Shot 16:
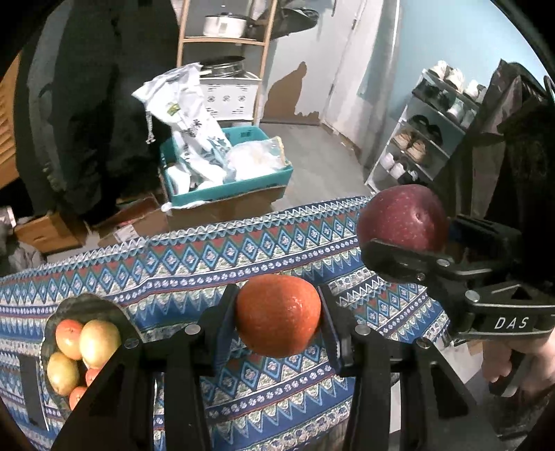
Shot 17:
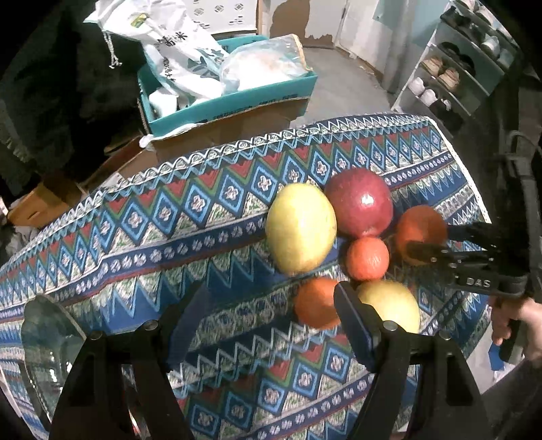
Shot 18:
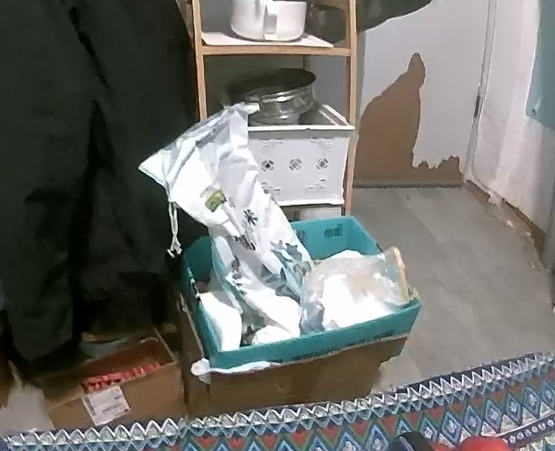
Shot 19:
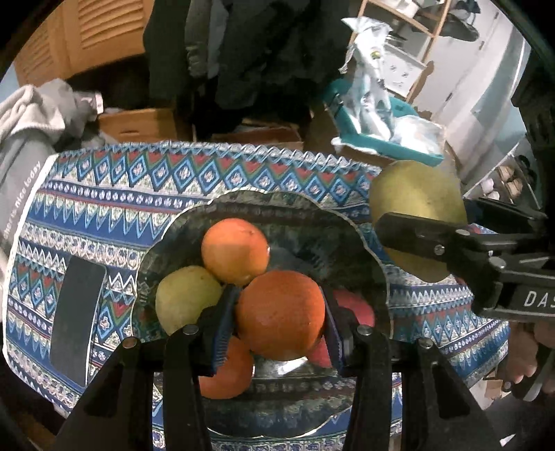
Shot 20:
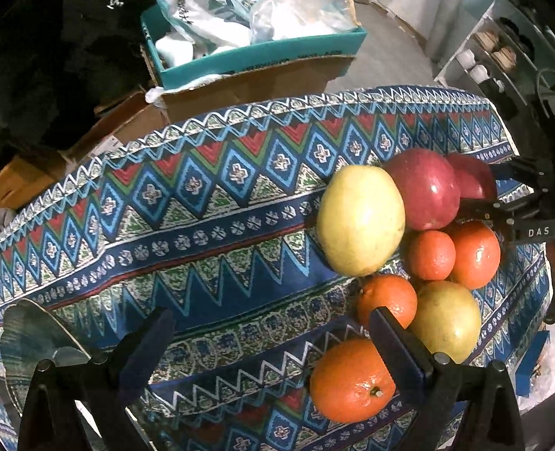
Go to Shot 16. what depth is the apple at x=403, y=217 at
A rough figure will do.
~0.10 metres.
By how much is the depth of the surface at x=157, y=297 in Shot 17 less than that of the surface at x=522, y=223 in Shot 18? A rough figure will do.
1.58 metres.
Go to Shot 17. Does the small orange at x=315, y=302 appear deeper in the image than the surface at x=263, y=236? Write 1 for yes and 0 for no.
0
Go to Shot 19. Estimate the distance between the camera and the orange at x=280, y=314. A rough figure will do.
~0.09 metres.
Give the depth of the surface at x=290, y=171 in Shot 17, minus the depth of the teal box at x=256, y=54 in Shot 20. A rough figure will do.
-0.04 metres.
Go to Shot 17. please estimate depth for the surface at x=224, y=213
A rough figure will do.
~0.21 metres.
